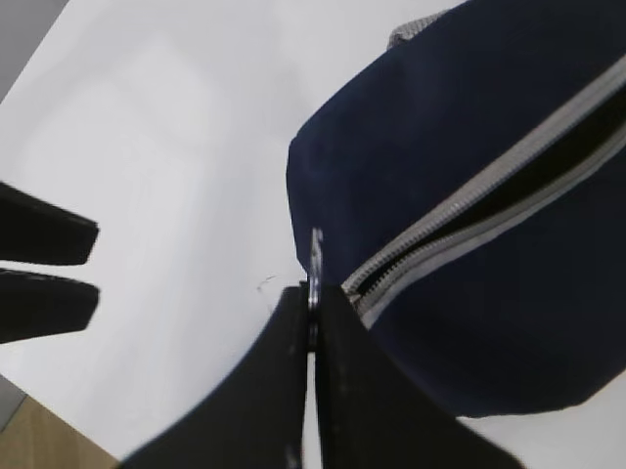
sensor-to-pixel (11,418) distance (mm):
1428
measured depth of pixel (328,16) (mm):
482
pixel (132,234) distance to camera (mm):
462
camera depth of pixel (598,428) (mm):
305
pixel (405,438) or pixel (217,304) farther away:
pixel (217,304)
